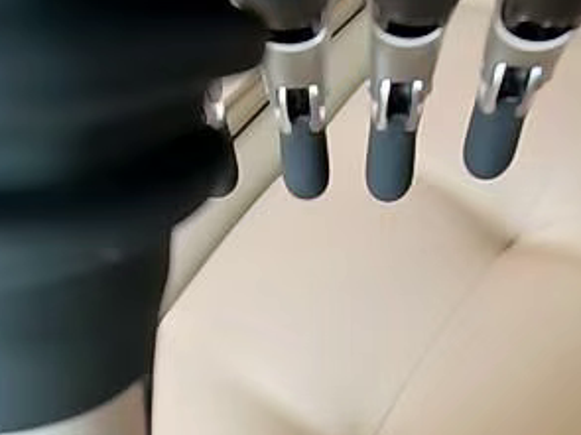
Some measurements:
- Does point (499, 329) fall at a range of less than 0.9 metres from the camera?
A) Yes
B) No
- A
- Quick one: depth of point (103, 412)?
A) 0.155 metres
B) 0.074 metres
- B
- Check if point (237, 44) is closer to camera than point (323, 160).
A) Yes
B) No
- A
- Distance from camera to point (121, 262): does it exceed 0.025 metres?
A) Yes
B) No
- A
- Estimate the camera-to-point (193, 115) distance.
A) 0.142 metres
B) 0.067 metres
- B
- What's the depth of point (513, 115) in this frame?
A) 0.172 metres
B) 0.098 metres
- A
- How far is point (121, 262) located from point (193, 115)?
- 0.017 metres
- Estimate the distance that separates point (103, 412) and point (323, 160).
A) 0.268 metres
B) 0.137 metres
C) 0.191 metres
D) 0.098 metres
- B
